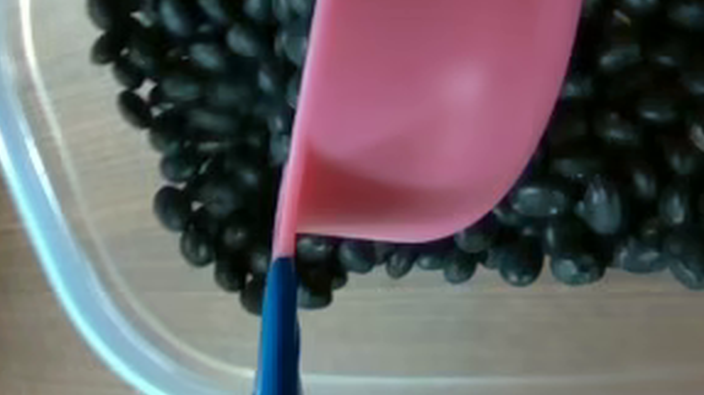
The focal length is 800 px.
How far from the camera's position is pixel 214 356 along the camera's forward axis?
25.7 cm

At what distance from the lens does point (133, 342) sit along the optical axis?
0.163m

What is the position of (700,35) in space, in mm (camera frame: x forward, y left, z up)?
(134, -57, 27)

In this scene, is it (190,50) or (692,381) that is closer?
(190,50)

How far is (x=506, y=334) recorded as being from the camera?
0.209 meters

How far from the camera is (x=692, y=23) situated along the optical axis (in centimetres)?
13.2

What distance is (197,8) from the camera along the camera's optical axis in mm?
157

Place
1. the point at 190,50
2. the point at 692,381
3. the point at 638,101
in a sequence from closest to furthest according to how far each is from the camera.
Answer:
the point at 638,101, the point at 190,50, the point at 692,381

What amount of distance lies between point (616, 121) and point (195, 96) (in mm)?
82

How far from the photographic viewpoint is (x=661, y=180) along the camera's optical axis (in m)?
0.141

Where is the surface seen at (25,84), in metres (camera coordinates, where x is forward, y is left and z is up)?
(0.154, 0.065, 0.023)

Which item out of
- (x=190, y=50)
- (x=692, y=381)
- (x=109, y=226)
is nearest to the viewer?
(x=190, y=50)

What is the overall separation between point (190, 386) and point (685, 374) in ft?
0.377

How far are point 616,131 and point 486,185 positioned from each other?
0.030 metres

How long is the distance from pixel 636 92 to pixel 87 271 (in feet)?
0.366

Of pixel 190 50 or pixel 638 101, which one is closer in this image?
pixel 638 101

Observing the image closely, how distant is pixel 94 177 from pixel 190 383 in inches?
4.46

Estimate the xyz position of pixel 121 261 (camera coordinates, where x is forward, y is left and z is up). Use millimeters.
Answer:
(260, 77, -21)

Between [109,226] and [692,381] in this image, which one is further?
[109,226]

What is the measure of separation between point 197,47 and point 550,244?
0.260 feet

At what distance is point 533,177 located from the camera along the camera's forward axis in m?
0.152

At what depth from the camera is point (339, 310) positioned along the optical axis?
0.752 ft

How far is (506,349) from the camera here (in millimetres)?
210
